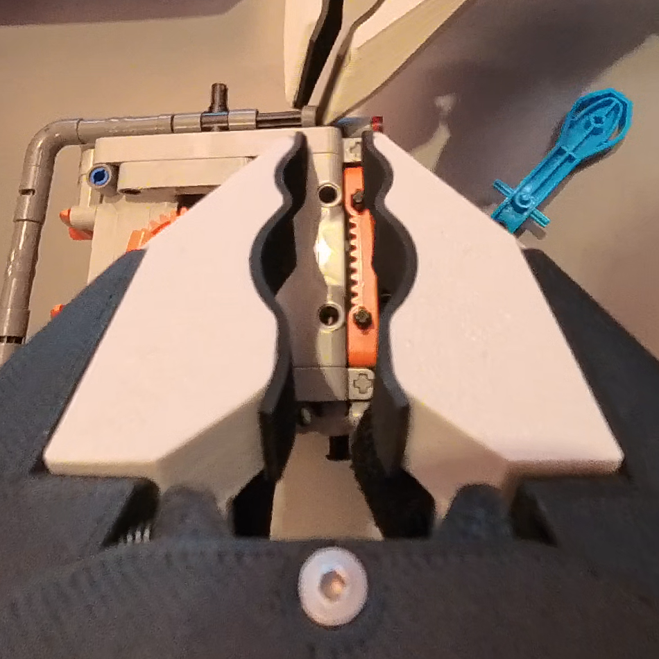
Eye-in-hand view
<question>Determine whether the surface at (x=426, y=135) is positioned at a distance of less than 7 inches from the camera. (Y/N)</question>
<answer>N</answer>
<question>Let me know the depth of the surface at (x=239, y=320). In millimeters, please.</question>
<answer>approximately 83 millimeters</answer>
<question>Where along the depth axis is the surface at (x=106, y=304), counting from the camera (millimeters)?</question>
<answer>approximately 86 millimeters</answer>
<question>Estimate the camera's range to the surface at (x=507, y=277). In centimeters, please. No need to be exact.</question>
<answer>approximately 9 centimeters</answer>
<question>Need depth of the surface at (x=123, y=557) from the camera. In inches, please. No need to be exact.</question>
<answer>approximately 2 inches</answer>
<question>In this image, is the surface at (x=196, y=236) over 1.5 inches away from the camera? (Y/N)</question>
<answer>Y</answer>
